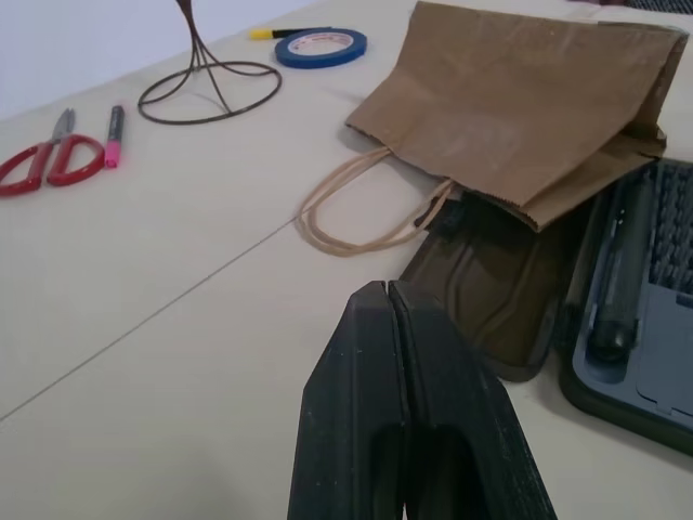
- d_depth(the spot at x=449, y=199, the spot at x=117, y=315): 4.1 cm
- the spot at x=235, y=490 z-depth: 17.3 cm
- the spot at x=25, y=432 to the spot at x=235, y=490 dist: 11.1 cm
- the spot at x=157, y=412 ↔ the spot at x=387, y=385 distance: 17.8 cm
- farthest of the spot at x=399, y=186 and the spot at x=25, y=432: the spot at x=399, y=186
- farther from viewpoint the spot at x=387, y=385 vs the spot at x=157, y=412: the spot at x=157, y=412
